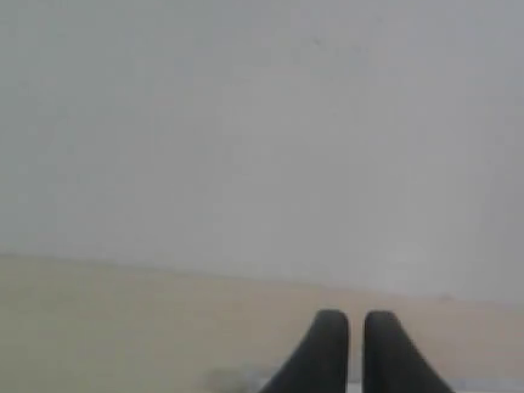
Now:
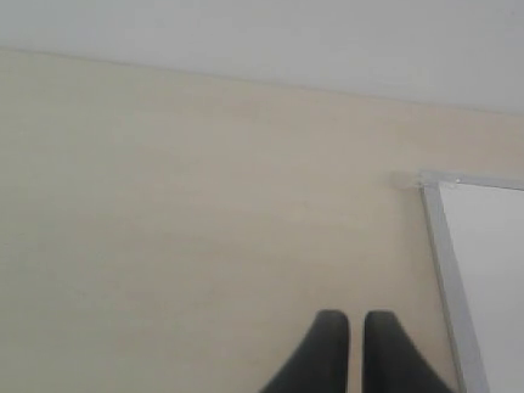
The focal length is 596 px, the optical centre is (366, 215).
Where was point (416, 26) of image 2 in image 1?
[246, 225]
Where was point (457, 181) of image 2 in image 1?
hidden
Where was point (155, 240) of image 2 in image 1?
out of view
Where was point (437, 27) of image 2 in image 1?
[266, 226]
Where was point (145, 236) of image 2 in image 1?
out of view
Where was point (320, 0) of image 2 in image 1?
[150, 202]
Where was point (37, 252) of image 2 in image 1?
out of view
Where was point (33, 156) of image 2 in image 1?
out of view
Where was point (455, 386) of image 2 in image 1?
out of view
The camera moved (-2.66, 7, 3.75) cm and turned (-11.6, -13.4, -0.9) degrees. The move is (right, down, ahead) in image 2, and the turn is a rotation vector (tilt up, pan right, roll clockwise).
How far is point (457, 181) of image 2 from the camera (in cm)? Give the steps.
Same point in image 1: hidden, so can't triangulate
Depth ≈ 53.1 cm
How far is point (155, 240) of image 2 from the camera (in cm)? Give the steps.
Same point in image 1: out of view, so can't triangulate
Depth ≈ 41.5 cm
